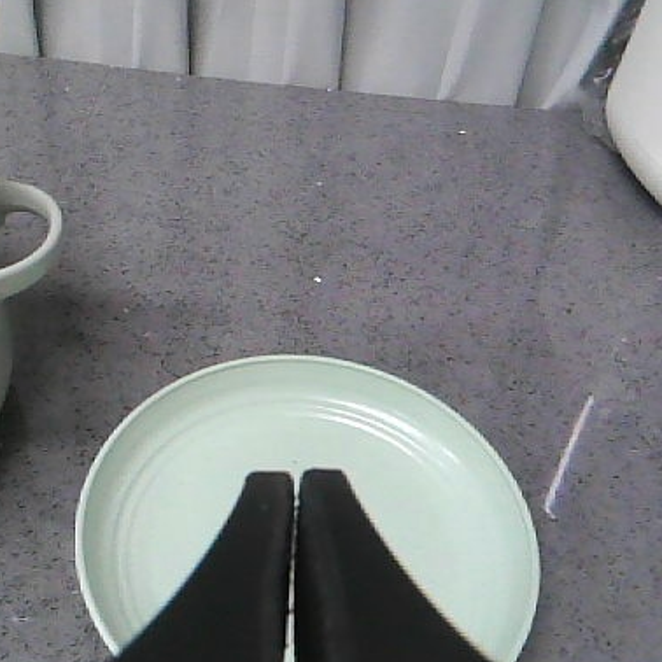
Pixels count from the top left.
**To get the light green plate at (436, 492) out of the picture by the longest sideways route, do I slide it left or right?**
left

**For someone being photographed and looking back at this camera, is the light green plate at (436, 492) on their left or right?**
left

